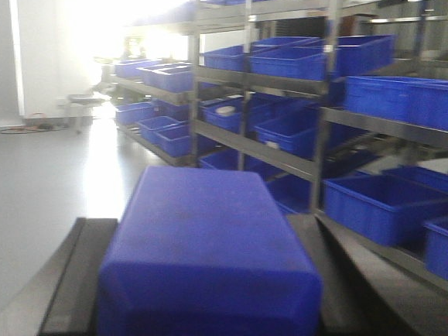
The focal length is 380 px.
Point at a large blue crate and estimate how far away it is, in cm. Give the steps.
Location: (179, 274)
Opposite edges: (107, 251), (304, 251)
Size in the image = 304 − 107 = 197 px
Real size ≈ 4.0 cm
Depth = focal length × real size / size in the image = 380 × 4.0 / 197 = 7.7 cm
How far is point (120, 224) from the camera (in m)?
0.089
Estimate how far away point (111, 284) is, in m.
0.072
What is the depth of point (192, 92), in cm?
301.0
